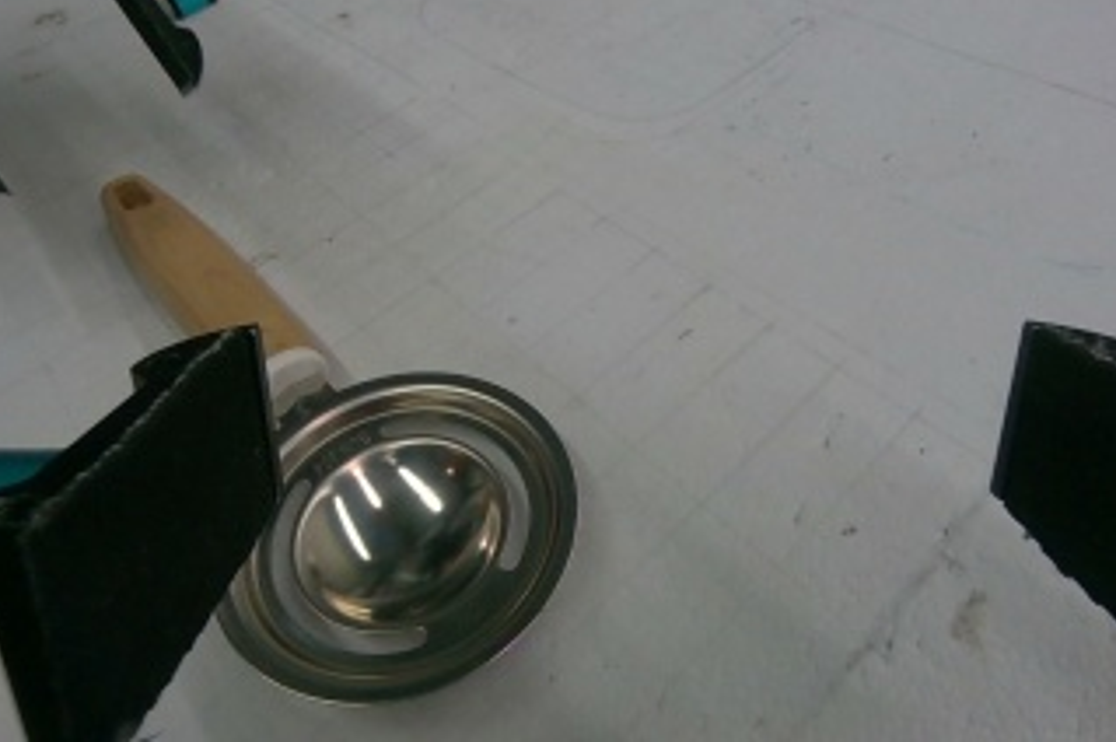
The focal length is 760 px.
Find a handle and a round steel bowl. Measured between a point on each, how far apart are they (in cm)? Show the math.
Handle: pixel (215, 295), depth ≈ 19.0 cm
Round steel bowl: pixel (400, 575), depth ≈ 15.0 cm
Gap across the image ≈ 7.9 cm
Depth gap = 19.0 − 15.0 = 4.0 cm
Total distance = √(gap across the image² + depth gap²) = √(7.9² + 4.0²) = 8.9 cm
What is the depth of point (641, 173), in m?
0.230
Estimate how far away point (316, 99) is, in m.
0.281
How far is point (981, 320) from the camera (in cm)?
17.9
